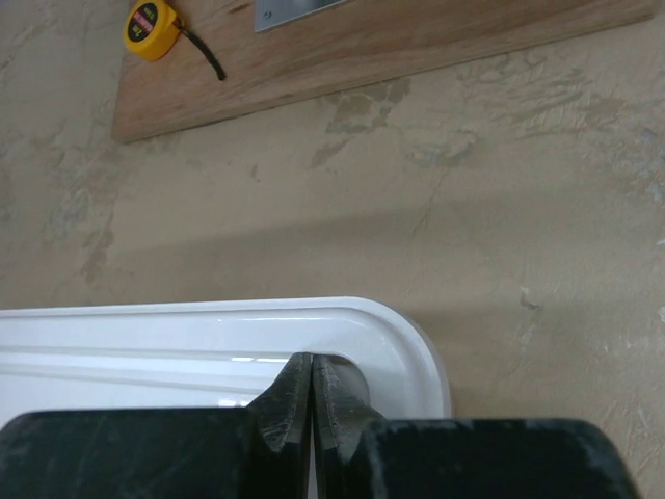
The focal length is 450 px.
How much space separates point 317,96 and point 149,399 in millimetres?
254

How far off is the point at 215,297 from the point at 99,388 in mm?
171

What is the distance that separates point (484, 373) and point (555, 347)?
41 millimetres

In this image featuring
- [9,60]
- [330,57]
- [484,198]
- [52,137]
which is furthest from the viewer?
[9,60]

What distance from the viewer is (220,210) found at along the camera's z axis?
376 mm

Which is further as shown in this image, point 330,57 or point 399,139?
point 330,57

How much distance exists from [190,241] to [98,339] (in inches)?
7.69

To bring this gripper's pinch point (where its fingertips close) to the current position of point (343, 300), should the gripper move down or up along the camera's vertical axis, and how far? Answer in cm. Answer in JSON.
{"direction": "up", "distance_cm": 1.9}

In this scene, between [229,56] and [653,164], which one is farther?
[229,56]

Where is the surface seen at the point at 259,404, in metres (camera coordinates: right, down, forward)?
(-0.015, 0.032, 0.093)

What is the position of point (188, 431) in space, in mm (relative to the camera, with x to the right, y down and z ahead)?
(-11, 13, 33)

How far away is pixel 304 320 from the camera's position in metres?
0.163

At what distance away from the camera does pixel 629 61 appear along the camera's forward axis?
26.0 centimetres

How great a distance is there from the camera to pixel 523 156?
277mm

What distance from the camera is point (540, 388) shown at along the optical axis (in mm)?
250

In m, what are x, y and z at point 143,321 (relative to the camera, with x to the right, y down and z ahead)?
(-0.080, 0.031, 0.189)

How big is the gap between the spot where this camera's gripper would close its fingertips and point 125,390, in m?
0.093

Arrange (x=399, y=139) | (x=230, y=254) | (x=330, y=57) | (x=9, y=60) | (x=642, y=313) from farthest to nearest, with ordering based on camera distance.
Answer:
1. (x=9, y=60)
2. (x=230, y=254)
3. (x=330, y=57)
4. (x=399, y=139)
5. (x=642, y=313)

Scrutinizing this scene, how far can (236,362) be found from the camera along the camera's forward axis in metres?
0.169

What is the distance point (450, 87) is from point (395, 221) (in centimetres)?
9.7

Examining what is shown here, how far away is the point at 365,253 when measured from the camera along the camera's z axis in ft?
1.020

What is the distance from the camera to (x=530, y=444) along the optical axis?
33mm

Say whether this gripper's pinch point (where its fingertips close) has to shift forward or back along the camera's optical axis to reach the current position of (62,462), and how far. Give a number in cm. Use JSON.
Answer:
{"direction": "back", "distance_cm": 11.5}

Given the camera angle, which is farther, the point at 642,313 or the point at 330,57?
the point at 330,57

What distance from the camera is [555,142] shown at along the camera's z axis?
10.64 inches

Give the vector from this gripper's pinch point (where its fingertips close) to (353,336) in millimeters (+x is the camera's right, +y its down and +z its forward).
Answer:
(14, -9, 6)

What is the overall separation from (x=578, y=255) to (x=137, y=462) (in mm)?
270
